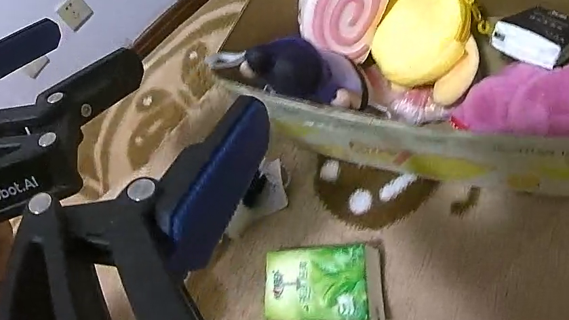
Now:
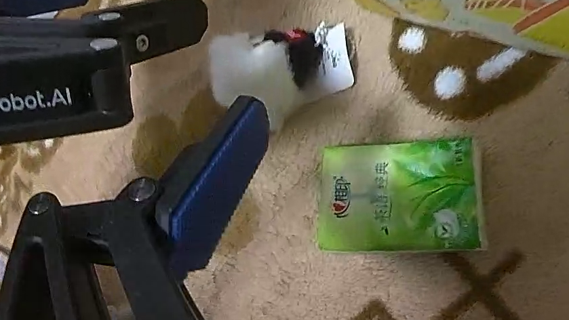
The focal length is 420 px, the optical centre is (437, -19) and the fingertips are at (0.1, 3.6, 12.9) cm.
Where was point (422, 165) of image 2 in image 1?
[329, 264]
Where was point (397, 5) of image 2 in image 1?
[312, 146]
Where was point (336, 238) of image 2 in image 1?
[276, 313]
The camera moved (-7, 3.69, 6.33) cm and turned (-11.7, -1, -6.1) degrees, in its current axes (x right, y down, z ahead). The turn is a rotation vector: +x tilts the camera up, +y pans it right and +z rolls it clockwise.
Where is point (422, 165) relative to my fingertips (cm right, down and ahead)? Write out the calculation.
Same point in image 1: (329, 264)
Lens distortion: too large to triangulate
Depth ≈ 17.2 cm
Right of the camera ≈ -0.7 cm
Down from the camera ≈ 8.1 cm
Offset = (right, down, depth) − fingertips = (-0.7, 8.1, 17.2) − (0.1, 3.6, 12.9) = (-0.8, 4.5, 4.3) cm
If I closed now, would that point be between the fingertips? no
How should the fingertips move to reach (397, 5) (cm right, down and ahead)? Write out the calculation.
Same point in image 1: (312, 146)
Lens distortion: too large to triangulate
Depth ≈ 22.7 cm
Right of the camera = (x − centre x) × depth / focal length = (397 − 437) × 22.7 / 420 = -2.2 cm
Down from the camera = (y − centre y) × depth / focal length = (5 − (-19)) × 22.7 / 420 = 1.3 cm
Offset = (right, down, depth) − fingertips = (-2.2, 1.3, 22.7) − (0.1, 3.6, 12.9) = (-2.3, -2.3, 9.8) cm
If I closed now, would that point be between the fingertips? no
